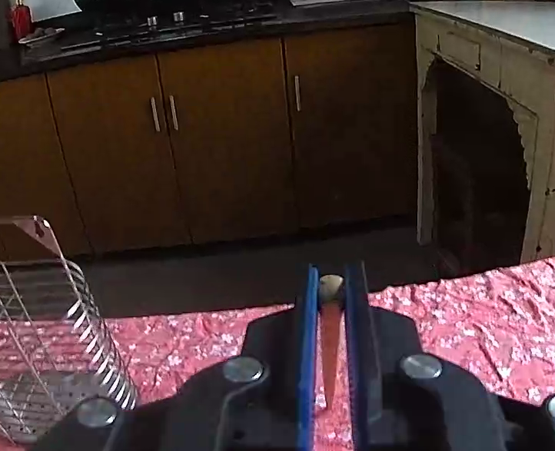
What distance is the surface at (376, 420) from the camera at (cm)?
7 centimeters
the depth at the surface at (373, 242) (cm)?
160 centimeters
Which is farther away in this picture, the surface at (327, 242) or the surface at (147, 79)?
The surface at (327, 242)
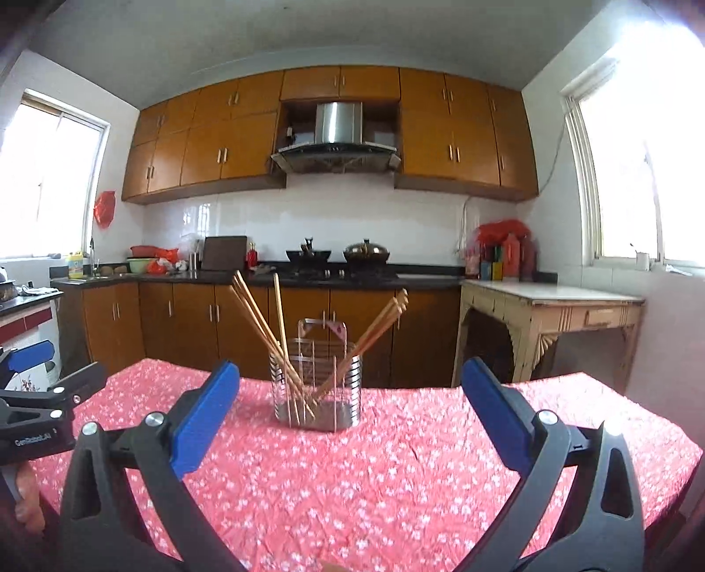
What distance is the surface at (233, 131) from the camera at (cm)?
167 centimeters
the depth at the surface at (409, 172) (cm)?
167 centimeters
Which is farther away in this picture, the surface at (583, 307) or the surface at (458, 141)?
The surface at (458, 141)
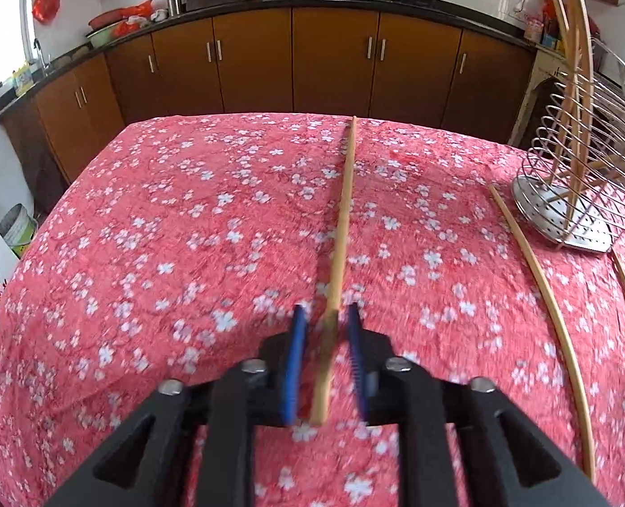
What distance is the surface at (377, 461) from the camera at (cm)?
9 centimeters
the depth at the surface at (115, 259) (cm)?
15 centimeters
Which is farther away in this picture, the surface at (480, 258) or the surface at (402, 390)?
The surface at (480, 258)
